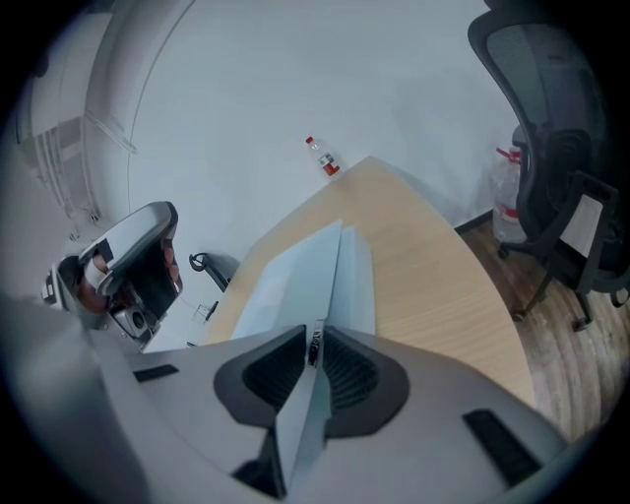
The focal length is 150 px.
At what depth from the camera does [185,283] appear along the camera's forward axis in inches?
67.03

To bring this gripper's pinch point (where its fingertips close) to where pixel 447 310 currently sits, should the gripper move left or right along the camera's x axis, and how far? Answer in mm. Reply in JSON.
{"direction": "right", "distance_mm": 132}

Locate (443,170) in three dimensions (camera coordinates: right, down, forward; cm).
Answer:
(64.0, -42.9, 56.2)

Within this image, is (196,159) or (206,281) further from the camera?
(206,281)

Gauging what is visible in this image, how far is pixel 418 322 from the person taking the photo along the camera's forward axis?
0.12 m

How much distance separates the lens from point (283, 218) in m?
0.90

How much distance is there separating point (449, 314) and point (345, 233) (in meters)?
0.16

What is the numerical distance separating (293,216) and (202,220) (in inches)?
31.82

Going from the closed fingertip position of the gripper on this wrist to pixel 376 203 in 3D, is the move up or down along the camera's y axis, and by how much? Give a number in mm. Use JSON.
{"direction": "up", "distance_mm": 170}

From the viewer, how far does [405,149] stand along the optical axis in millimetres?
545

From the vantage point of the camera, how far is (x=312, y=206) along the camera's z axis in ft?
2.11

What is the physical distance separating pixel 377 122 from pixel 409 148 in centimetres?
18.8

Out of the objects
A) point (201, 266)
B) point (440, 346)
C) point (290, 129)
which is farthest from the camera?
point (201, 266)

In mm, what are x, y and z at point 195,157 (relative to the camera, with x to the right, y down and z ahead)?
(-732, -581, 645)

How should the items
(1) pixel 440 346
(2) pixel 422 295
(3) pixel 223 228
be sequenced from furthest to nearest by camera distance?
(3) pixel 223 228 → (2) pixel 422 295 → (1) pixel 440 346

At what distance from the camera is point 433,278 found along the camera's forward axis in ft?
0.46

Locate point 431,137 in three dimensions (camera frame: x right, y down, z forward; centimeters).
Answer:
(52.4, -54.2, 47.5)

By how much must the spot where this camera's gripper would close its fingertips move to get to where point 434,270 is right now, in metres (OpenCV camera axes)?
(0.141, -0.035, 0.039)

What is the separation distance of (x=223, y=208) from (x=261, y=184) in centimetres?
35.1

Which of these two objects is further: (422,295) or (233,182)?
(233,182)

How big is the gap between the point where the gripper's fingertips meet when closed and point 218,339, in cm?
57.0

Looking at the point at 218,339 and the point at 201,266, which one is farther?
the point at 201,266

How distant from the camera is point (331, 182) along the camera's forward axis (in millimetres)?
699

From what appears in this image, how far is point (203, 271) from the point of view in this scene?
1.40m

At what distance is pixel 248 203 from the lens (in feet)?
2.77

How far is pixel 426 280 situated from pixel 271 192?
840 mm

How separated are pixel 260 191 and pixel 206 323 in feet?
8.48
